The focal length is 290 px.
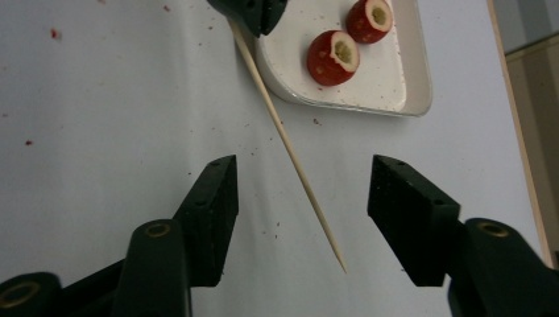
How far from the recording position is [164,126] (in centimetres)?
12.5

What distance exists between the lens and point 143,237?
60mm

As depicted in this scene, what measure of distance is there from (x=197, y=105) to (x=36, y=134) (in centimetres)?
6.1

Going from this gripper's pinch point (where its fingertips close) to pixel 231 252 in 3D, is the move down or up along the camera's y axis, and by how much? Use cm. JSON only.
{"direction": "down", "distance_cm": 3.7}

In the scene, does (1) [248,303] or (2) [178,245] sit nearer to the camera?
(2) [178,245]

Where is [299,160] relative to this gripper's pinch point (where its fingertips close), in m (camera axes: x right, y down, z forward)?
(0.003, -0.005, 0.049)

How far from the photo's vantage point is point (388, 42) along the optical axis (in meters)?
0.225

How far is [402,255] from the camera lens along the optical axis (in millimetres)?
80

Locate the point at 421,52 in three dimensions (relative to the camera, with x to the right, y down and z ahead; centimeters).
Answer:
(11.1, -8.3, 22.3)

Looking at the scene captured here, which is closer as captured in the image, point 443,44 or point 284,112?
point 284,112

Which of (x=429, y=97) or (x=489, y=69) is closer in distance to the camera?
(x=429, y=97)

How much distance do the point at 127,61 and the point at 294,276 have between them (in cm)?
12.7

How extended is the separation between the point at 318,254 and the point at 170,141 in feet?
0.317

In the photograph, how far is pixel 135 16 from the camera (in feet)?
0.414

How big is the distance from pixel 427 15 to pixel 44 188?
324 mm

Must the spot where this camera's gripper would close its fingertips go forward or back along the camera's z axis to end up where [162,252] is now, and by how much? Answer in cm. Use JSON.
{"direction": "back", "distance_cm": 5.6}

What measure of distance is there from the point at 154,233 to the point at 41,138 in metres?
0.073

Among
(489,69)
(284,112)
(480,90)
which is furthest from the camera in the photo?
(489,69)

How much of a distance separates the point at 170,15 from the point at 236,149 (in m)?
0.071

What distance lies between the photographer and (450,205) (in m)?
0.065

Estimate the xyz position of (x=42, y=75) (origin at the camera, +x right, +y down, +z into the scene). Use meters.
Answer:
(-0.087, -0.030, 0.104)

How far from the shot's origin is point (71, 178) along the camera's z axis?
0.104 metres

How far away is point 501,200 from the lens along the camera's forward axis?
0.957ft

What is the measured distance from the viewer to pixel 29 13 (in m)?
0.106

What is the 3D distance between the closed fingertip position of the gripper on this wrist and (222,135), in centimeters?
4.8

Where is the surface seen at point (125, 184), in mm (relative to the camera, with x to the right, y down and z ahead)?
(-60, 10, 113)

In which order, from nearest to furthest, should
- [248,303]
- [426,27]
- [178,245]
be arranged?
[178,245] < [248,303] < [426,27]
